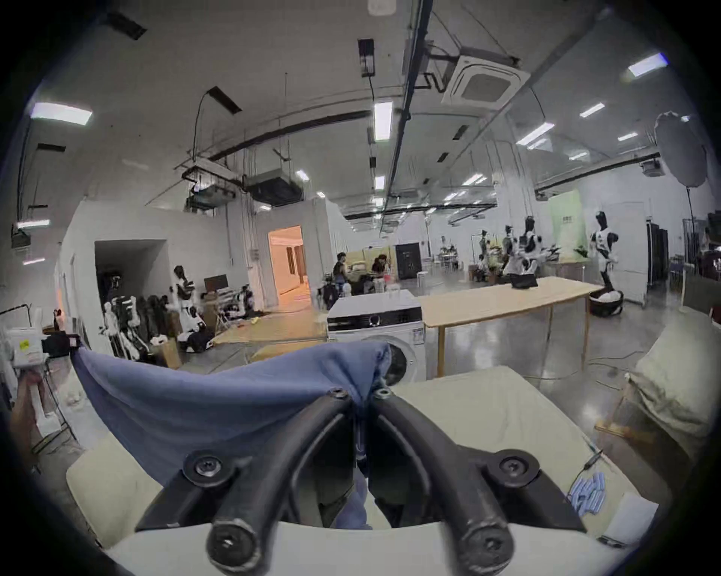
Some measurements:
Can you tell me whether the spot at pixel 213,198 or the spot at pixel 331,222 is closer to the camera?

The spot at pixel 213,198.

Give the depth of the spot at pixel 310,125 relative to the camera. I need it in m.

2.9m.

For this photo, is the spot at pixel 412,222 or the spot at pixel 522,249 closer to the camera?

The spot at pixel 522,249.

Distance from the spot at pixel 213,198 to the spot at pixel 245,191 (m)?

0.9m.

